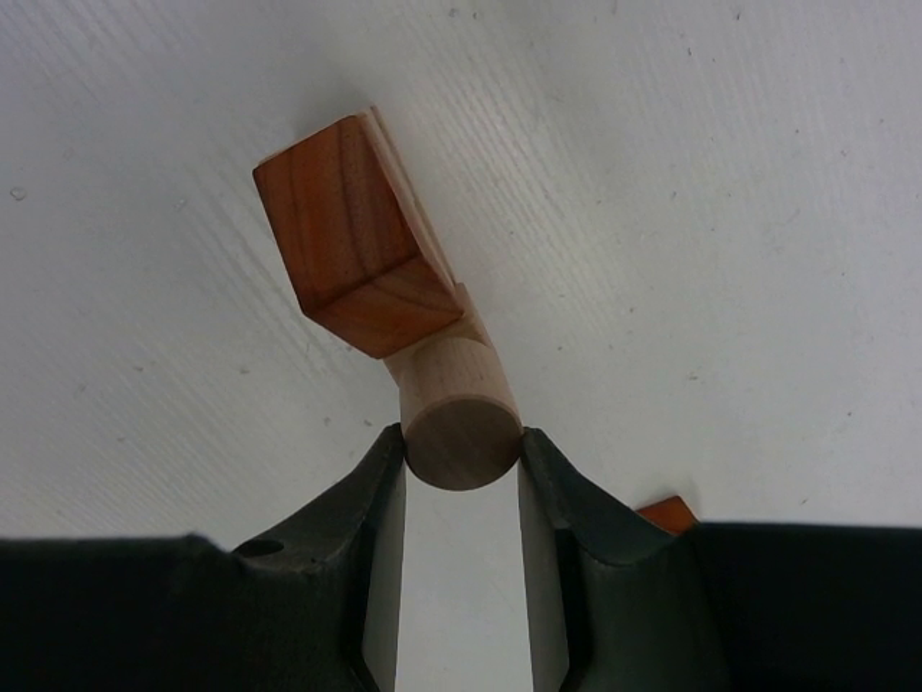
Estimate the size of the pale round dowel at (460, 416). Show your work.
Actual size ~ 4.0 cm
Opposite edges: (448, 337), (471, 487)
Size in the image = sqrt((471 - 448)**2 + (487 - 337)**2) = 152 px
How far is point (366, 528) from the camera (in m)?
0.081
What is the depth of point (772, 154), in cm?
19.2
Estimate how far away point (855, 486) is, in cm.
27.0
